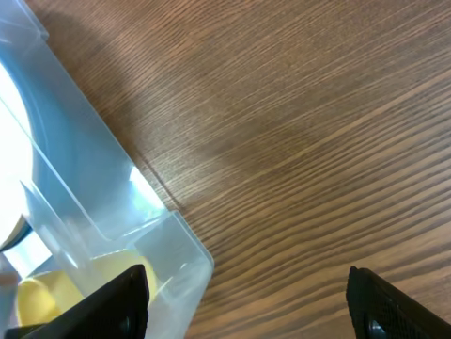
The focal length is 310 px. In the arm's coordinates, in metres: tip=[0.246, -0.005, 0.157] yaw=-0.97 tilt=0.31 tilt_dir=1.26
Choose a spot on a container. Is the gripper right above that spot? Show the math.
Container: pixel (53, 169)
Going straight down, the gripper lands at: (295, 175)
Error right in the picture ~ -0.192 m
Error up in the picture ~ 0.006 m
Picture right, in the arm's axes = (cos(yaw), sin(yaw)) = (cos(-0.97), sin(-0.97)) = (0.565, -0.825)
Picture up, in the arm's axes = (-sin(yaw), cos(yaw)) = (0.825, 0.565)
Move = error right * picture right + error up * picture up = -0.192 * (0.565, -0.825) + 0.006 * (0.825, 0.565) = (-0.104, 0.162) m
Target = tip + move = (0.246, -0.005) + (-0.104, 0.162) = (0.142, 0.157) m
Distance to move = sqrt((-0.104)**2 + 0.162**2) = 0.193 m
Lined up (within 0.02 m)? 0.193 >= 0.02, so no
